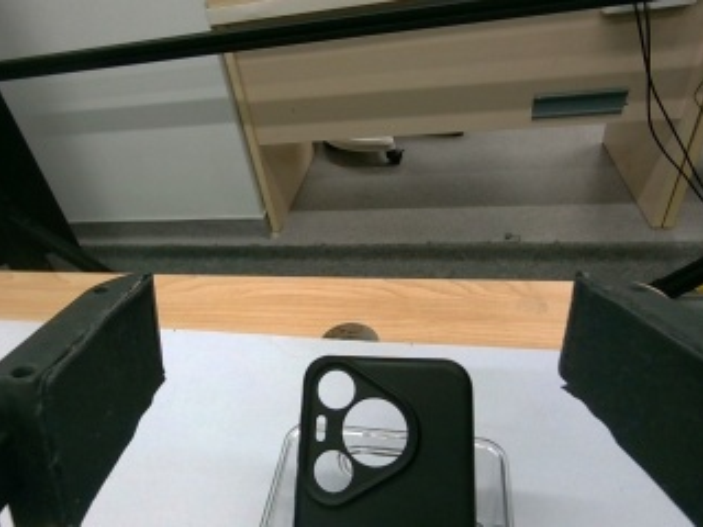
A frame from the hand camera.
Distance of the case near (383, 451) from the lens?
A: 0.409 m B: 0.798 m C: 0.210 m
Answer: C
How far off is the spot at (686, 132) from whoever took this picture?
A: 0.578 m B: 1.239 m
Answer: B
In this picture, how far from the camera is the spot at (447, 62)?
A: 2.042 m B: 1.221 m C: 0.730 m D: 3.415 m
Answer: B
